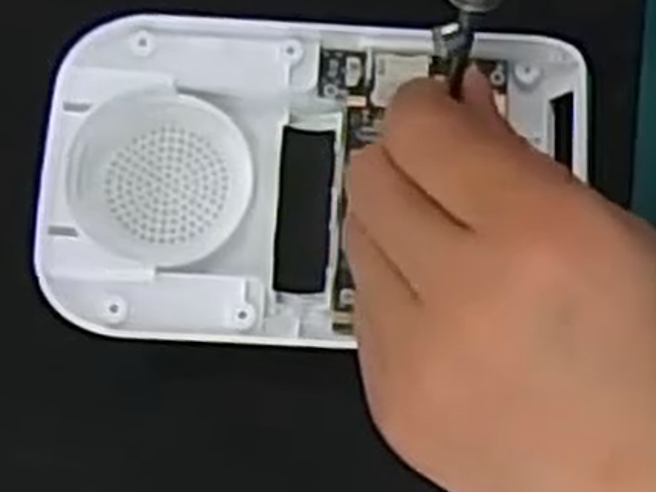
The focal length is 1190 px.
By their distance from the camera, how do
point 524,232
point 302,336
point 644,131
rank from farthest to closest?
point 644,131, point 302,336, point 524,232

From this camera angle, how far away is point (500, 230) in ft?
0.771

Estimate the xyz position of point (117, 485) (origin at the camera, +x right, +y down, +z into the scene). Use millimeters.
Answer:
(-61, 69, 355)

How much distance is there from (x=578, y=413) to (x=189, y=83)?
170mm

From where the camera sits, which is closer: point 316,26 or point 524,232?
point 524,232

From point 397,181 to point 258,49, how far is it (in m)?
0.119

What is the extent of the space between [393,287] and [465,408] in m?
0.029

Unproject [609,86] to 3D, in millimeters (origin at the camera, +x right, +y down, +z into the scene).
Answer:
(85, -48, 354)

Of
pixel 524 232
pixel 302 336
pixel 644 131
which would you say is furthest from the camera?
pixel 644 131

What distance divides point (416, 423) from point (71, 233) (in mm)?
135

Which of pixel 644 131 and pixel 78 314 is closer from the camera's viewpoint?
pixel 78 314

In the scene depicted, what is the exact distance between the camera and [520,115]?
364mm

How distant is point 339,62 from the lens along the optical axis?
357 millimetres

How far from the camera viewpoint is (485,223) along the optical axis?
237 millimetres

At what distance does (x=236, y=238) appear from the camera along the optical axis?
0.355m

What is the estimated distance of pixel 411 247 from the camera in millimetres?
247

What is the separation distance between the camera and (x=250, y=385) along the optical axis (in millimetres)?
365

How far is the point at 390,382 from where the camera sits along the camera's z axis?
0.842ft

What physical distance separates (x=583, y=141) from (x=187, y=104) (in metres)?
0.119

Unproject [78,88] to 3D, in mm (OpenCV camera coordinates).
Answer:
(-73, -46, 355)

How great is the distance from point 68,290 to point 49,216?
22mm

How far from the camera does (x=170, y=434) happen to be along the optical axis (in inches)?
14.22
